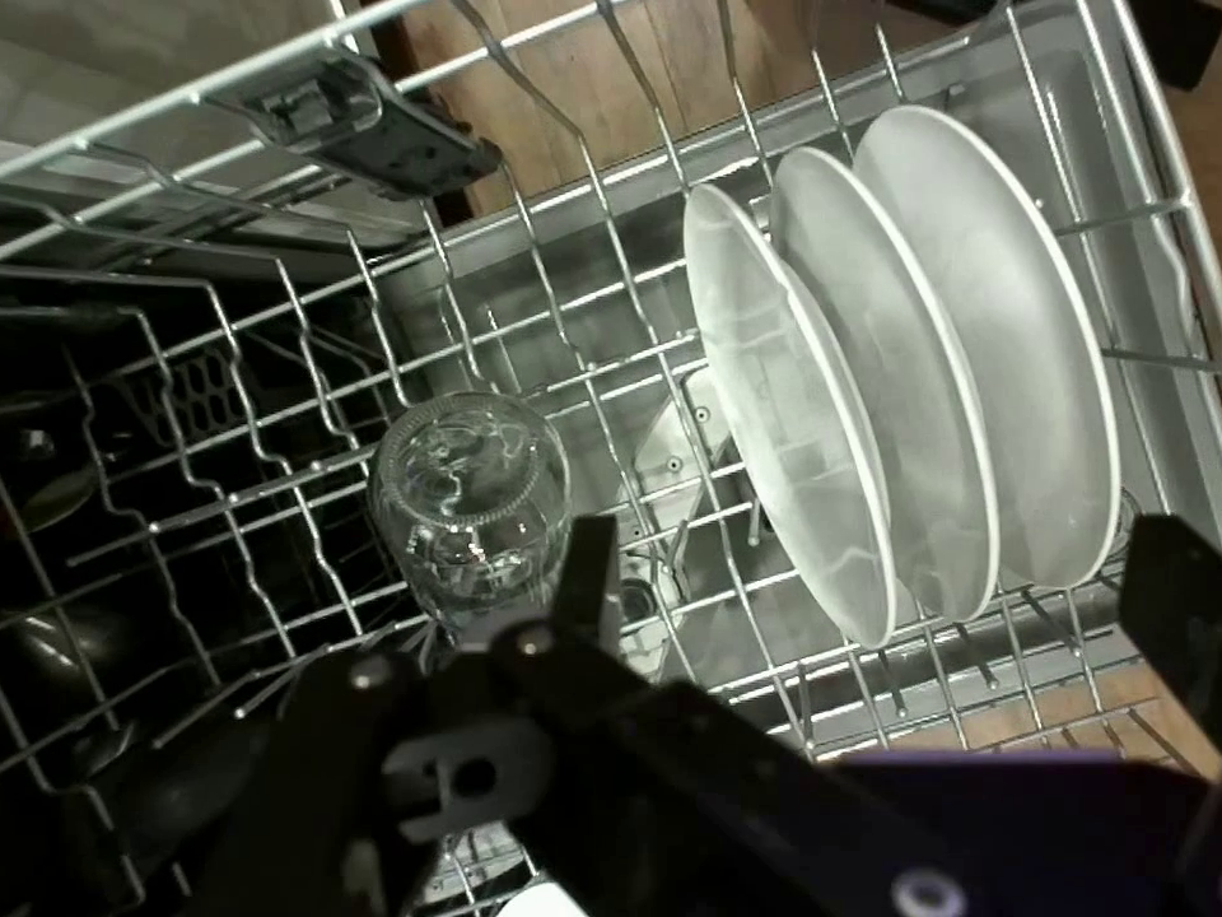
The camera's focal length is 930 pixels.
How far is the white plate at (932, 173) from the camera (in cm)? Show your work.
Actual size ≈ 17.1 cm
Edge pixels: (920, 107), (1095, 570)
Apparent size = √((1095 − 920)² + (570 − 107)²) = 495 px
Distance = focal length × actual size ÷ apparent size = 930 × 17.1 ÷ 495 = 32.1 cm
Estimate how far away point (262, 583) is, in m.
0.52
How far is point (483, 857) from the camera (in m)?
0.55
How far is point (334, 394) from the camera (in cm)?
47.8
